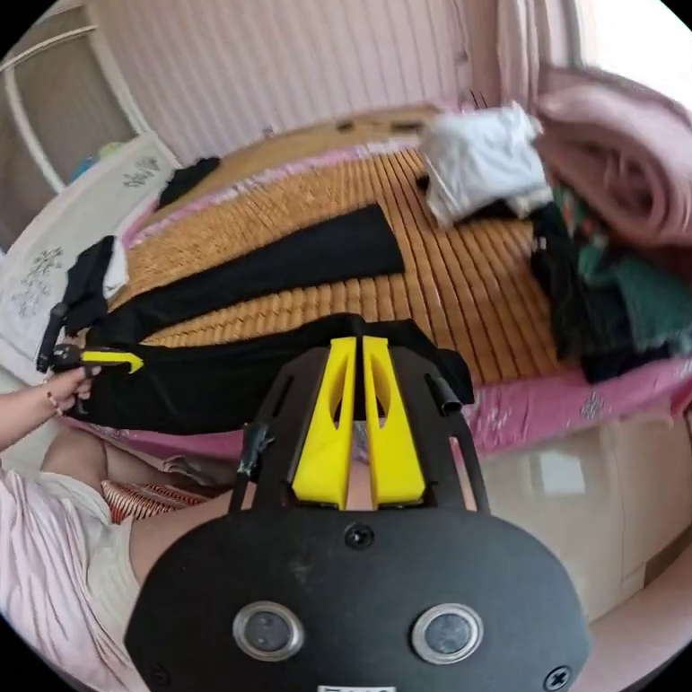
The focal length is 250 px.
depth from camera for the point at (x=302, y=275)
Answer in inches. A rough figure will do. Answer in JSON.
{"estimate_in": 19}
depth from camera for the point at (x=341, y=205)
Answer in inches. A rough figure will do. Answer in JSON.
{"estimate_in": 24}
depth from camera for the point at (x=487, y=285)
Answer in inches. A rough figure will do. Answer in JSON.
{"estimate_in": 14}
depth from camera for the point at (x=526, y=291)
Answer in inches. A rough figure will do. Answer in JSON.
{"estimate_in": 13}
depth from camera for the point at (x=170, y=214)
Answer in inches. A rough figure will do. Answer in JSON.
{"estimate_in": 43}
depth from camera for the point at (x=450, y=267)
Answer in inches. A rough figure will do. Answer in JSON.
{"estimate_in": 16}
